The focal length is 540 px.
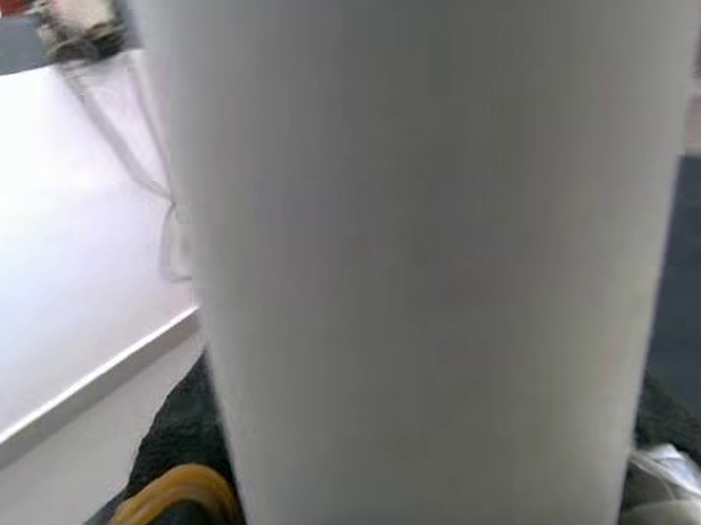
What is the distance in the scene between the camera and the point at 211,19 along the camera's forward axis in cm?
4.3

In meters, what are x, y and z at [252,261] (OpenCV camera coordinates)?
(-0.009, 0.000, 0.052)

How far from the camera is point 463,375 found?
0.052 metres

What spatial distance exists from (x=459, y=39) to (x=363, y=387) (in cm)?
3.3

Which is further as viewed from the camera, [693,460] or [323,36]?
[693,460]

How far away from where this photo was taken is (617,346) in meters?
0.056

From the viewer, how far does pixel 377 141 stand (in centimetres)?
4.3

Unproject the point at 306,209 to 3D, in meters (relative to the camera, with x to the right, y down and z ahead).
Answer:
(-0.004, -0.005, 0.047)

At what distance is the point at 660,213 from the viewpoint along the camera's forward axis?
0.053 m

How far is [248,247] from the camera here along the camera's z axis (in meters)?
0.051

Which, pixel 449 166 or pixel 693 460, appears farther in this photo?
pixel 693 460

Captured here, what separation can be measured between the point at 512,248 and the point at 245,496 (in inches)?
1.68

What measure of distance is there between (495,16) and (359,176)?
1.6 centimetres

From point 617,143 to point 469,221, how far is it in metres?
0.014

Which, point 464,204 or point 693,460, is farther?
point 693,460

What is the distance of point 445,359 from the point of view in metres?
0.051

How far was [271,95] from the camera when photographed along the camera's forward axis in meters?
0.044

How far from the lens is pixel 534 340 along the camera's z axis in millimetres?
51

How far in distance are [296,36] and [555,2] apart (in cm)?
1.9

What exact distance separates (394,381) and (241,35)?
3.4 centimetres

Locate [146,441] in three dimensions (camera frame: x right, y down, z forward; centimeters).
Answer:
(-2.5, 2.2, 6.6)
